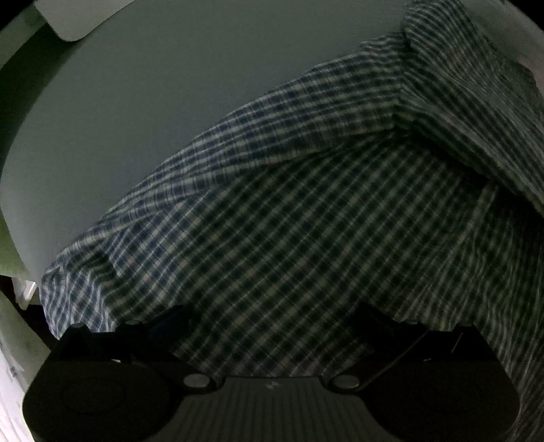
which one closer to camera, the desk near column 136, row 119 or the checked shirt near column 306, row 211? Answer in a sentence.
The checked shirt is nearer.

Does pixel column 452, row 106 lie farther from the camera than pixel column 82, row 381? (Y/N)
Y

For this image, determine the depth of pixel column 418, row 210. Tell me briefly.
Estimated at 13.1 centimetres.

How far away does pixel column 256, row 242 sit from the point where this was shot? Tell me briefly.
Estimated at 13.9 centimetres.

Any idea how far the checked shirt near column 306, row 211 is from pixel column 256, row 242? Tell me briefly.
Around 3.2 centimetres.

